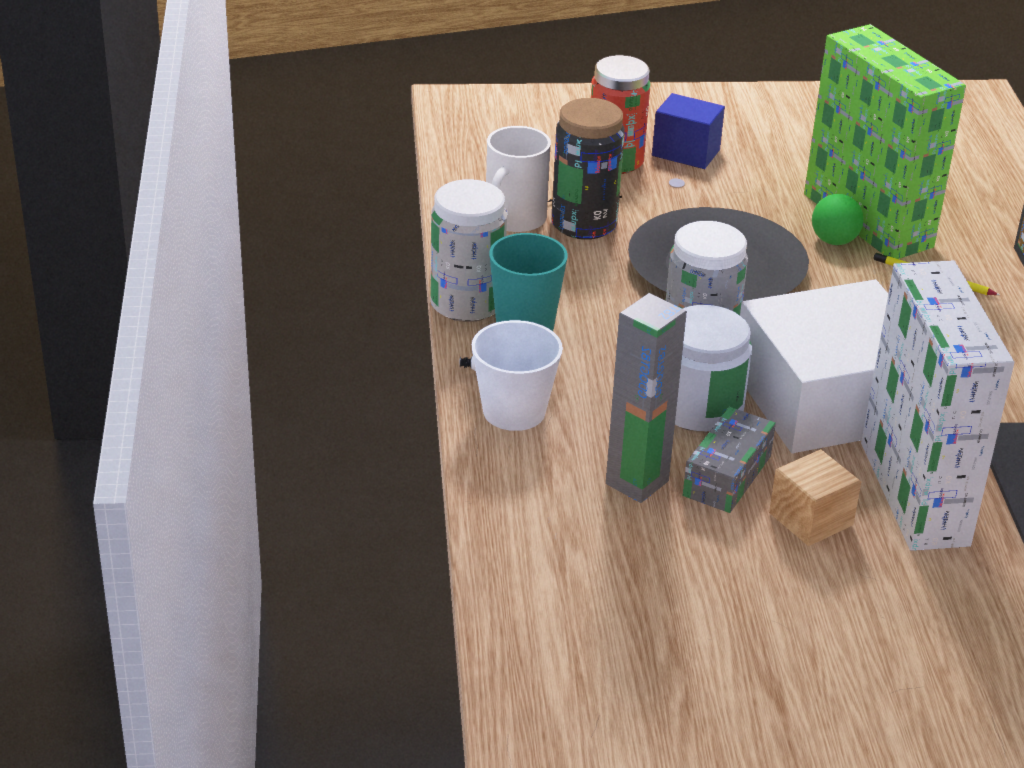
How much more distant from the viewpoint is point x=776, y=219 than the box at x=935, y=404? Give it in metres. Roughly is fine.
Answer: 0.5 metres
Give the depth of point x=865, y=434 relative to the camera. Give it in metres. Roughly is fine.
Answer: 1.8 metres
camera to the cup at x=523, y=388 distance pls
Give it in metres. Roughly is fine.
Answer: 1.8 metres
Check which of the jar at x=712, y=366 and point x=934, y=222 is farther from the camera.
Answer: point x=934, y=222
Point x=891, y=175 closer than 4.7 metres to the lens? Reply YES or NO.
Answer: YES
Determine whether point x=802, y=304 is located at a distance greater than 1.2 metres from the camera. Reply YES or NO.
Answer: YES
Find which of point x=808, y=230 and point x=1011, y=436 lies farther from the camera.
Answer: point x=808, y=230
